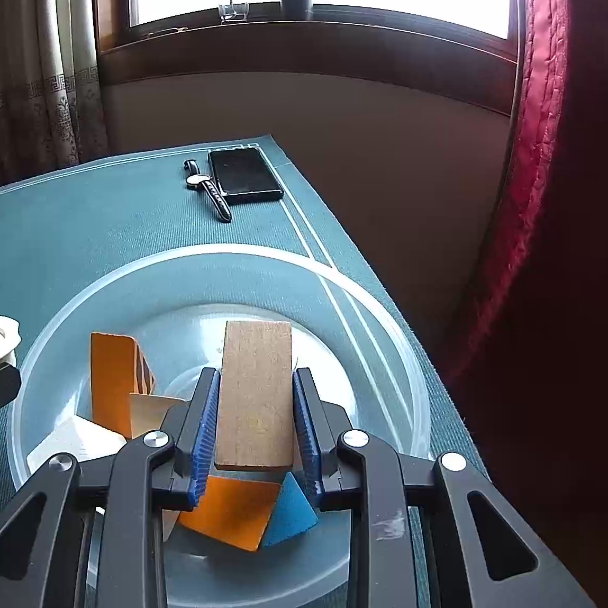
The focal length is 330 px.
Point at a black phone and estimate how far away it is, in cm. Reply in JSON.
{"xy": [244, 177], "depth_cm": 38.5}
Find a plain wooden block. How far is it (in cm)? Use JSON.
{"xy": [255, 432], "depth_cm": 10.1}
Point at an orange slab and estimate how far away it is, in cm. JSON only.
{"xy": [232, 513], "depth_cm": 10.7}
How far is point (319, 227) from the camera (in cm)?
31.5
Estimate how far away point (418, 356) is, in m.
0.200
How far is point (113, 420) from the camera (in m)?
0.159
